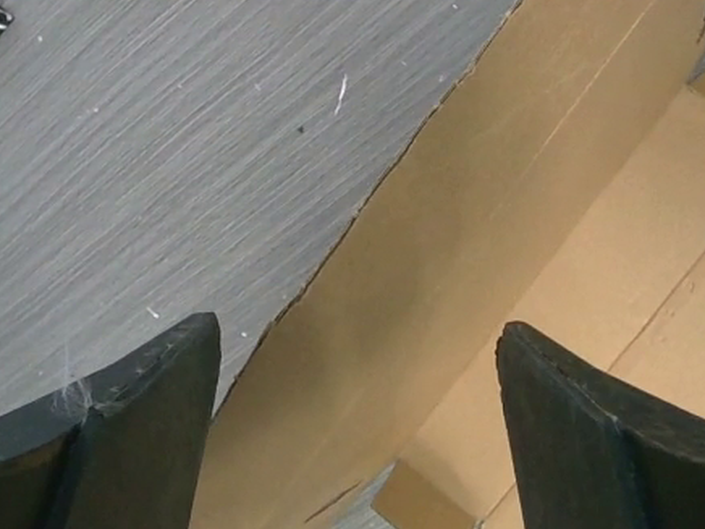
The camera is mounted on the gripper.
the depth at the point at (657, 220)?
327 mm

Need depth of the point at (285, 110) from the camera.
391 mm

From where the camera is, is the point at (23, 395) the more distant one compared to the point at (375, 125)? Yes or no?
Yes

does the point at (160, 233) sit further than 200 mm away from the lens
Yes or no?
Yes

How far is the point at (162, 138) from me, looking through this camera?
416 mm

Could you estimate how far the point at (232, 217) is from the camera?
402 mm

